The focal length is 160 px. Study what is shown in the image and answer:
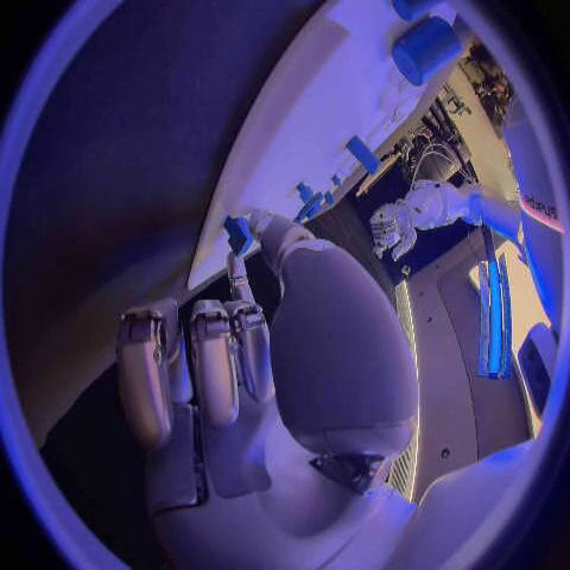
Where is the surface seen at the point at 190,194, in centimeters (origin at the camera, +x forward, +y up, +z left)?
(8.2, 4.4, 5.4)

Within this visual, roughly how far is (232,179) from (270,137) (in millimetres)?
32

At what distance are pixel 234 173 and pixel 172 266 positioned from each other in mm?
87

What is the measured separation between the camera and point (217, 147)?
0.071 m

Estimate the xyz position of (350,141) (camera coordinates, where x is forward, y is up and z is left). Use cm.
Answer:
(13.1, 11.8, -7.3)

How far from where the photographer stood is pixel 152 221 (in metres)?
0.072

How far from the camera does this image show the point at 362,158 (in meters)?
0.131

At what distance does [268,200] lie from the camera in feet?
0.407

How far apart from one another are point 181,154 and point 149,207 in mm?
28

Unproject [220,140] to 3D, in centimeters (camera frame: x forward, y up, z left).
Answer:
(6.9, 6.2, 3.2)

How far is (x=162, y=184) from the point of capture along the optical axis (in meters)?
0.061

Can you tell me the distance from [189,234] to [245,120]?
78 mm

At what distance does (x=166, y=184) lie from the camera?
2.51 inches

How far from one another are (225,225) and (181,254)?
0.043 metres

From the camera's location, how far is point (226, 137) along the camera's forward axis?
69mm

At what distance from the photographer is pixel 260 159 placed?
0.075 m

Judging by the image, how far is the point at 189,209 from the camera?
3.60 inches
